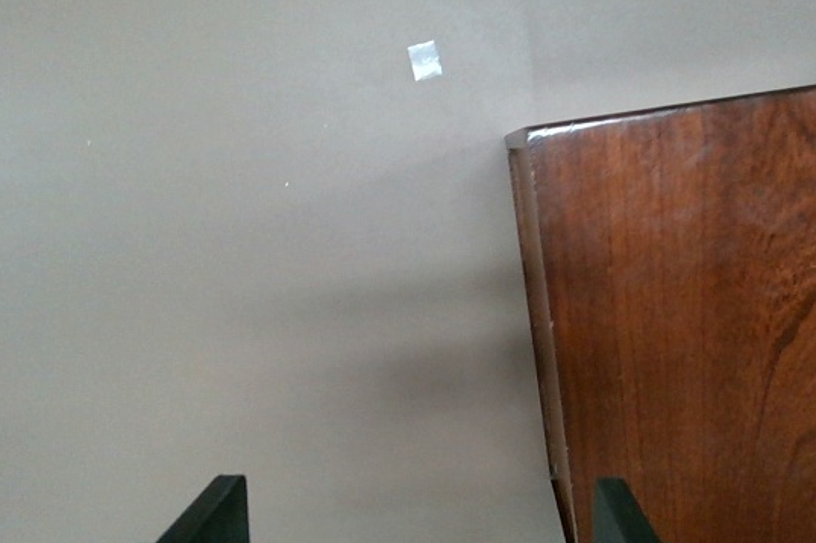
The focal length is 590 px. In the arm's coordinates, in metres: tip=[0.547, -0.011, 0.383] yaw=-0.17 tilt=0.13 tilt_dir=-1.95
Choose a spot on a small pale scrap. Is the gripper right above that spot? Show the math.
Small pale scrap: pixel (425, 58)
Spot straight below the gripper: (458, 245)
Offset right in the image ≈ -0.025 m
Offset up in the image ≈ 0.166 m
Image right, in the arm's axes = (cos(yaw), sin(yaw)) = (cos(-0.17), sin(-0.17)) = (0.986, -0.169)
Image up, in the arm's axes = (-sin(yaw), cos(yaw)) = (0.169, 0.986)
Move = offset right × image right + offset up × image up = -0.025 × (0.986, -0.169) + 0.166 × (0.169, 0.986) = (0.003, 0.168) m
Target = tip + move = (0.547, -0.011) + (0.003, 0.168) = (0.550, 0.157) m
Distance to move = √(0.003² + 0.168²) = 0.168 m
Lined up (within 0.02 m)? 0.168 ≥ 0.02, so no
